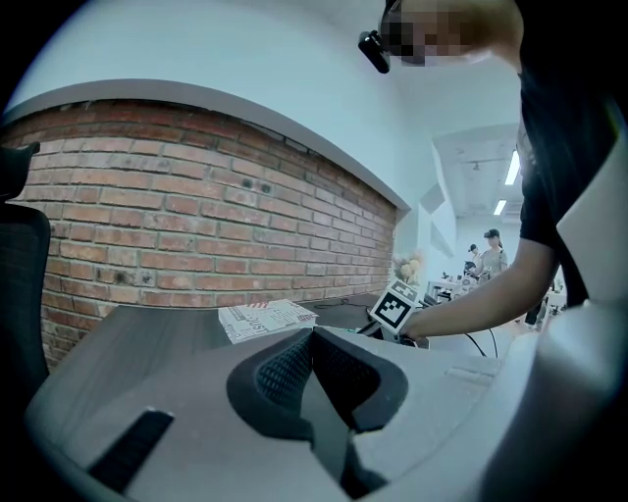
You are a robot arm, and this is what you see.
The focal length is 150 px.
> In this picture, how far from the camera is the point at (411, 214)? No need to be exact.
102 cm
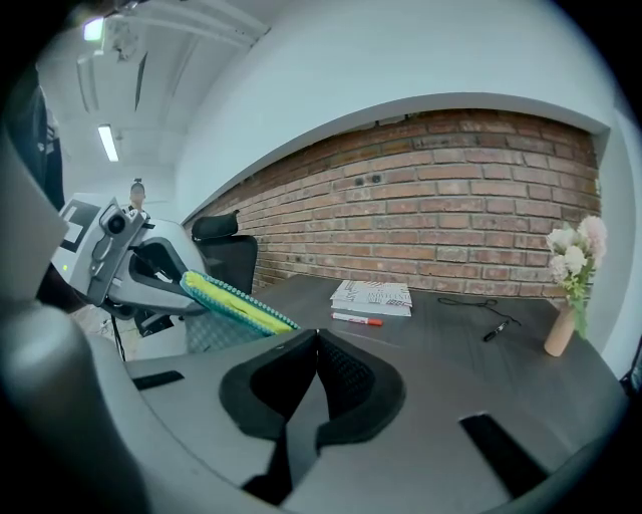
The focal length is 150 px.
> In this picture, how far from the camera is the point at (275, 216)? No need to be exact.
93 cm
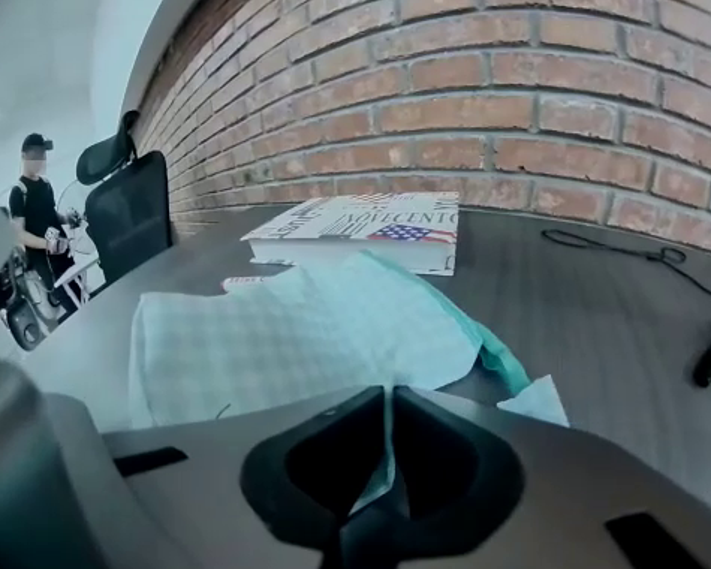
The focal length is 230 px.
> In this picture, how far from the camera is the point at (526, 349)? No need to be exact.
12 cm
